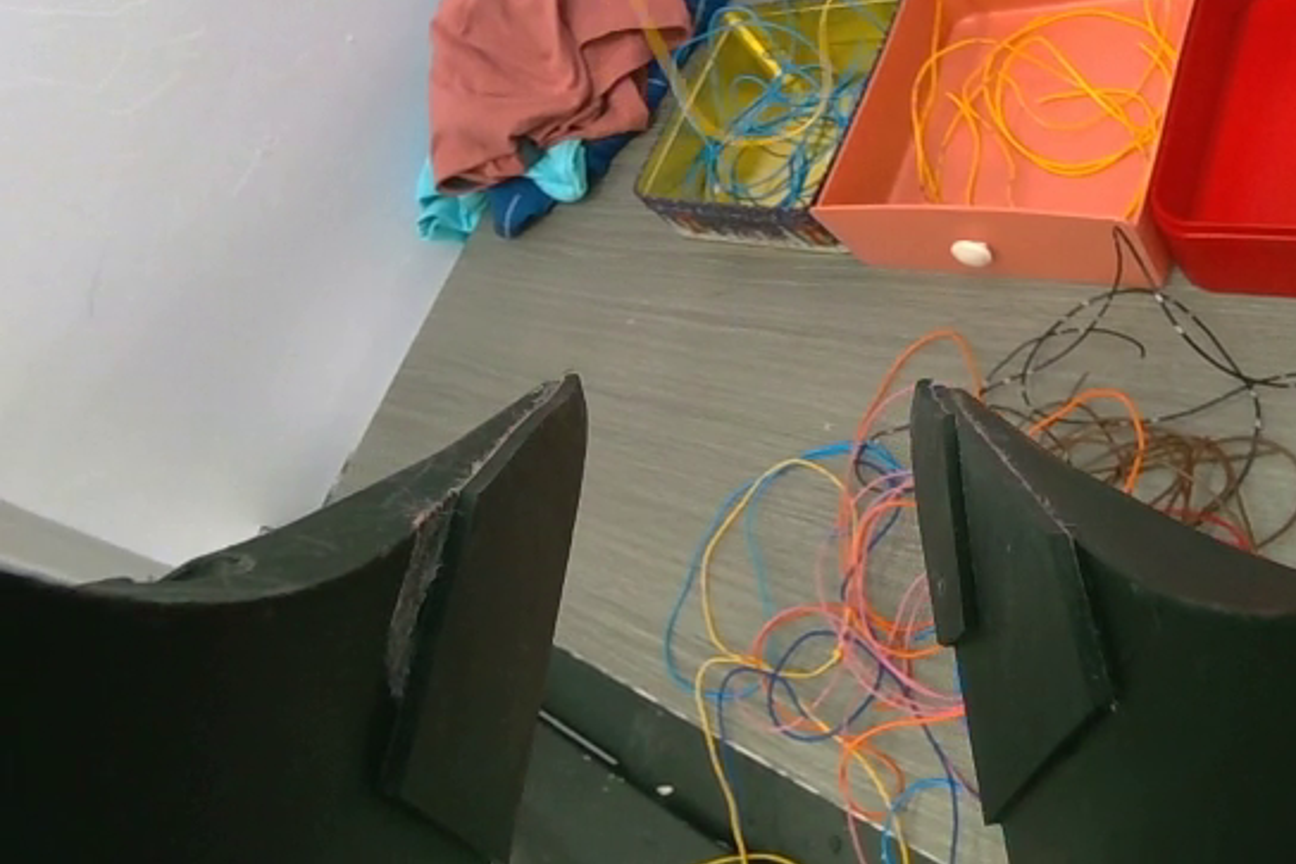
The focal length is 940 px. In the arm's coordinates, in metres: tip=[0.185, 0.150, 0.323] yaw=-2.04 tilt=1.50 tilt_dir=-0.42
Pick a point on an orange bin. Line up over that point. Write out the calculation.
Orange bin: pixel (1025, 220)
Spot straight below the gripper: (1213, 728)
Gap right in the image ≈ -0.016 m
Gap up in the image ≈ 0.216 m
Image right, in the arm's axes = (cos(yaw), sin(yaw)) = (cos(-2.04), sin(-2.04)) = (-0.452, -0.892)
Image up, in the arm's axes = (-sin(yaw), cos(yaw)) = (0.892, -0.452)
Move = gap right × image right + gap up × image up = -0.016 × (-0.452, -0.892) + 0.216 × (0.892, -0.452) = (0.200, -0.083) m
Target = tip + move = (0.185, 0.150) + (0.200, -0.083) = (0.385, 0.067) m
Distance to move = √(0.200² + (-0.083)²) = 0.217 m
Lined up before moving (within 0.02 m)? 0.217 ≥ 0.02, so no
